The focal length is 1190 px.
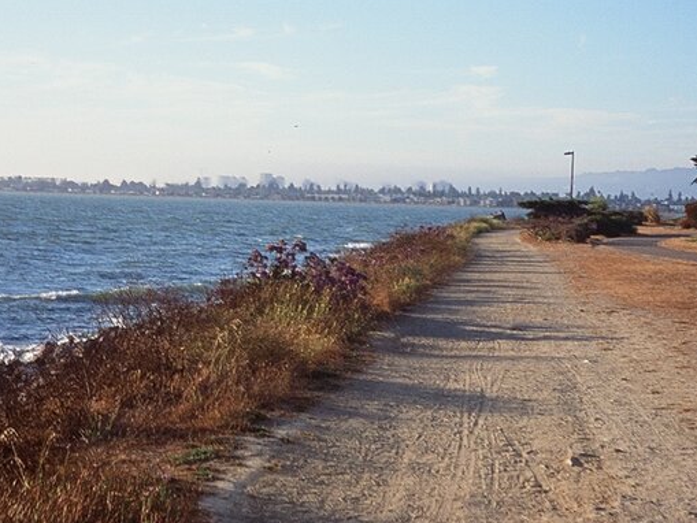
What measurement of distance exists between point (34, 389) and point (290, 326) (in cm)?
442

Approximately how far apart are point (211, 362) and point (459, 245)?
35656 mm

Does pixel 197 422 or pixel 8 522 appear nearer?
pixel 8 522

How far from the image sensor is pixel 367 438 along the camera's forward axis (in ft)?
33.1

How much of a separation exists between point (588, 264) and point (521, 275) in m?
6.34

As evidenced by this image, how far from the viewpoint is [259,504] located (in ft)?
25.0

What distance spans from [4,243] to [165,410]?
51220 millimetres

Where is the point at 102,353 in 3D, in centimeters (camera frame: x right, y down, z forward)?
(-241, 90, 1180)

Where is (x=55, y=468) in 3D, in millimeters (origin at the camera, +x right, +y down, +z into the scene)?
(-1671, 1178, 6934)

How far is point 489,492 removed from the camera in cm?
823

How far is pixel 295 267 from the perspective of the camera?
1815 cm

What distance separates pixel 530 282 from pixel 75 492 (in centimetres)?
2483

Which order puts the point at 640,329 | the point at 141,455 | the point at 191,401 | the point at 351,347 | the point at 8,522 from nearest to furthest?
the point at 8,522, the point at 141,455, the point at 191,401, the point at 351,347, the point at 640,329

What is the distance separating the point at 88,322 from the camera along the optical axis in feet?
81.9

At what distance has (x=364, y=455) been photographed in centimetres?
942

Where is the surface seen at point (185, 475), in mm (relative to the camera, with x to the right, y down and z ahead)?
(-1085, 1425, 8087)

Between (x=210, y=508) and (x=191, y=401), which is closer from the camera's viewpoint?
(x=210, y=508)

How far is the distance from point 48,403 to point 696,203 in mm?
54197

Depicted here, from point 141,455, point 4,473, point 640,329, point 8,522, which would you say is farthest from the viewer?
point 640,329

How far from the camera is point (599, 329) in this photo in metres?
19.0

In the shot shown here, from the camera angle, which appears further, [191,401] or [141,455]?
[191,401]

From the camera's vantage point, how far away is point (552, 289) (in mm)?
28000

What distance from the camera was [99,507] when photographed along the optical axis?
20.4 ft
